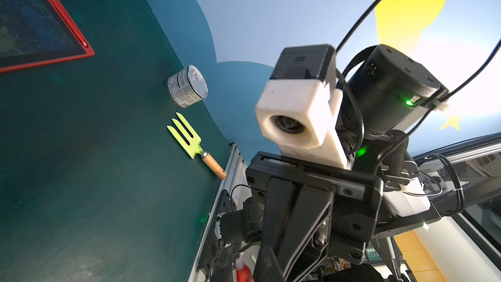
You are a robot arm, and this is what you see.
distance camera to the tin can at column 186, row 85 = 41.0 cm
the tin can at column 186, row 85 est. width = 8.6 cm
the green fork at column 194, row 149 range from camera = 44.0 cm
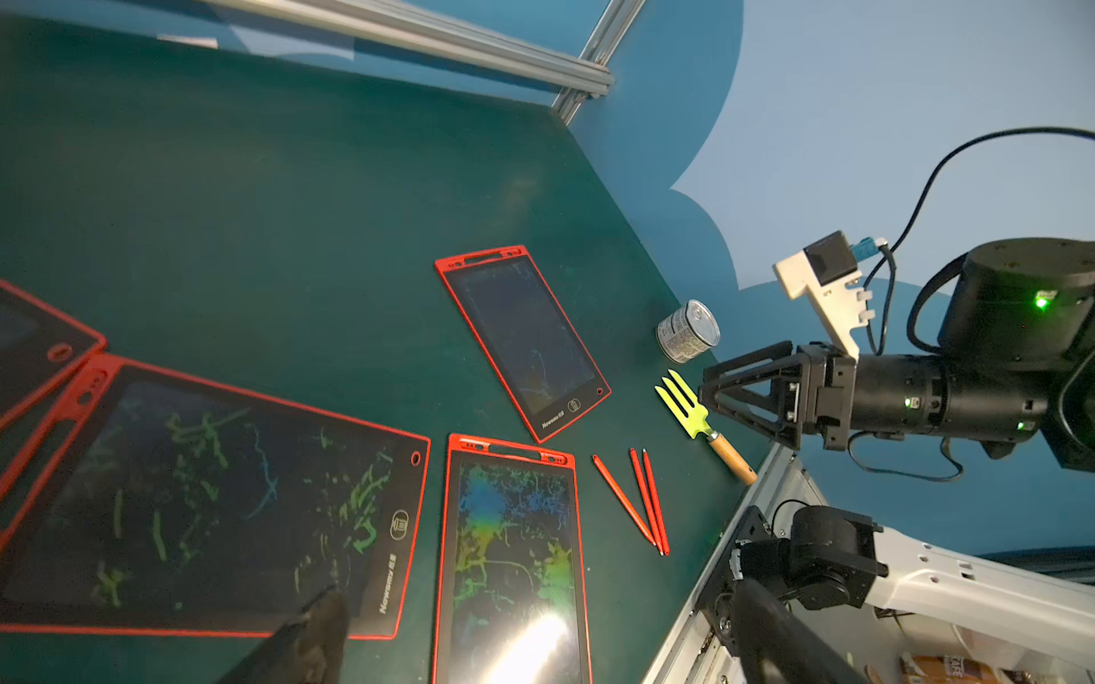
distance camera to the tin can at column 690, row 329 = 55.0 cm
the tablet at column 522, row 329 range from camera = 44.7 cm
